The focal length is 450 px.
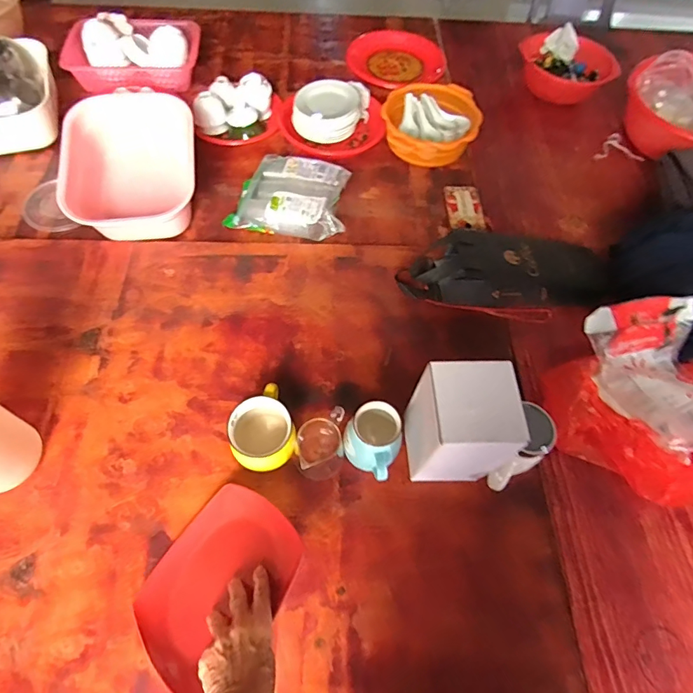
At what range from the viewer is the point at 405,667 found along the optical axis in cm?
57.7

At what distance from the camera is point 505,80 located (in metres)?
1.174

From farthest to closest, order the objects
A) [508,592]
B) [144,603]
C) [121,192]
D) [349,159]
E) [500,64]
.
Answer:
[500,64] → [349,159] → [121,192] → [508,592] → [144,603]

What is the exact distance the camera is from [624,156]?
1044 millimetres

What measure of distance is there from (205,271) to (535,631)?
781mm

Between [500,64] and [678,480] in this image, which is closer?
[678,480]

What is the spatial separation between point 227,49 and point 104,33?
300 millimetres

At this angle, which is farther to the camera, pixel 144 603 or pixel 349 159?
pixel 349 159

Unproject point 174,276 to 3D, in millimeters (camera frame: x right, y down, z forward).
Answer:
(-323, -132, 841)

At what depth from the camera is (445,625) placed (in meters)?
0.603

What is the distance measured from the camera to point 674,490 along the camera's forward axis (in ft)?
2.113

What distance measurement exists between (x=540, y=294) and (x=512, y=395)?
36.5cm

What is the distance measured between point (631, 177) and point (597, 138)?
0.175 meters

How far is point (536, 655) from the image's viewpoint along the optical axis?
58.7cm

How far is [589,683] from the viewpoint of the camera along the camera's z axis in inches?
22.43

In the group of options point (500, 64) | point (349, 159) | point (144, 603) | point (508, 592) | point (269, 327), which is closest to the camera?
point (144, 603)

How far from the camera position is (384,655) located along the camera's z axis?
1.904 ft

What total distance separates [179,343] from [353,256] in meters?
0.366

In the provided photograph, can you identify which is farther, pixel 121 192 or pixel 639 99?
pixel 639 99

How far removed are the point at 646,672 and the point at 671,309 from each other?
51.6cm

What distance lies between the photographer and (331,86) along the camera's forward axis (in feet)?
3.349

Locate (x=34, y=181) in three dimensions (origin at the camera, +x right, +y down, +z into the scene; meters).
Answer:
(-0.670, -0.354, 0.961)

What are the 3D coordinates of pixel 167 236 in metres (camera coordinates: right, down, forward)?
(-0.354, -0.218, 0.885)
